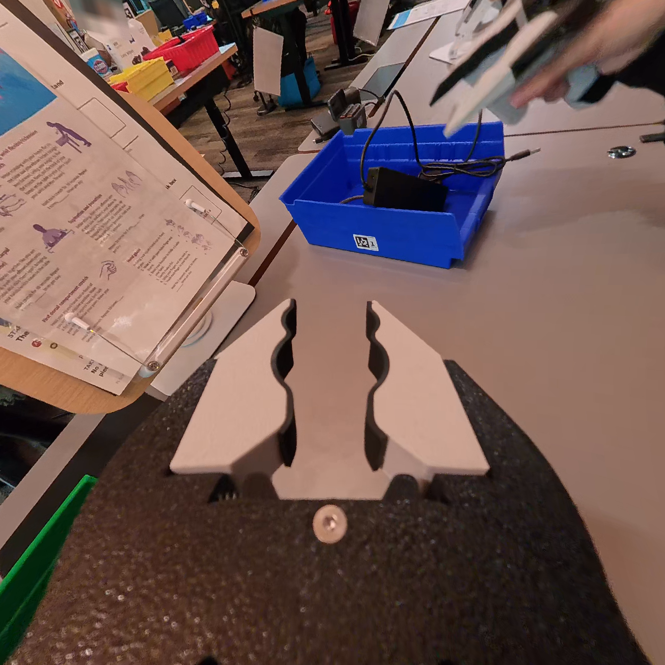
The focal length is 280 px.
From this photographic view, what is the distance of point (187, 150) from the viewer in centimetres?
37.5

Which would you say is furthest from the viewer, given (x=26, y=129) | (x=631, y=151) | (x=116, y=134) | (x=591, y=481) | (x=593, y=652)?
(x=631, y=151)

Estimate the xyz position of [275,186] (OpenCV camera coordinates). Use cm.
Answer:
(-14.5, -37.0, 70.5)

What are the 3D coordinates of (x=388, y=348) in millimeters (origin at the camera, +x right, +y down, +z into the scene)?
(20, 6, 100)

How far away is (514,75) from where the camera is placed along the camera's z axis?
24.3 cm

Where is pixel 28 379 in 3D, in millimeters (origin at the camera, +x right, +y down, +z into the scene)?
(-296, 45, 272)

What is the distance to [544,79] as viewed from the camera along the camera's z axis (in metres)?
0.252

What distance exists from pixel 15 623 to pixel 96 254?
34.7 cm

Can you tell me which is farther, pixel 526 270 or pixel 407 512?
pixel 526 270

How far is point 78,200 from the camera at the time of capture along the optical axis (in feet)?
0.986

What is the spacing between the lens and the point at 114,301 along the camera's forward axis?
1.031 ft

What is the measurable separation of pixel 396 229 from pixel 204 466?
15.36 inches

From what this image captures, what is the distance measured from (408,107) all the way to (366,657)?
38.62 inches

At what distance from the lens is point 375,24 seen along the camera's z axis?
10.005 ft

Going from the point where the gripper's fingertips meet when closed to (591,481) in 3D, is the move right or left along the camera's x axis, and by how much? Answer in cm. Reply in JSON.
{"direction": "right", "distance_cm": 22.9}

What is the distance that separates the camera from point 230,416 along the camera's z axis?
0.245 ft

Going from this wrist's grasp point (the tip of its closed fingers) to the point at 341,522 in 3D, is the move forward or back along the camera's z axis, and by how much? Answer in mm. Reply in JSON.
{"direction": "back", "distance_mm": 101}

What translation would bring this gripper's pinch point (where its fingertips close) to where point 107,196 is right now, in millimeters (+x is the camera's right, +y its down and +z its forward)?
(-255, -140, 164)

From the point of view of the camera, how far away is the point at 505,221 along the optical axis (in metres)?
0.436

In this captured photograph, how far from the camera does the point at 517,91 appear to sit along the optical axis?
0.261 m

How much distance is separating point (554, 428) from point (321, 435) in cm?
24.1

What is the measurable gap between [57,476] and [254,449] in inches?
21.28

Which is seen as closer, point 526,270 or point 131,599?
point 131,599

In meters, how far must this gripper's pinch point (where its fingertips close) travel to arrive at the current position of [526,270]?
0.356

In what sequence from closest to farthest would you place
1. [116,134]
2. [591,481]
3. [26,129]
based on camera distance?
1. [591,481]
2. [26,129]
3. [116,134]

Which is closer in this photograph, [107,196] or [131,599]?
[131,599]

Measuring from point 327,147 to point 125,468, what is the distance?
590mm
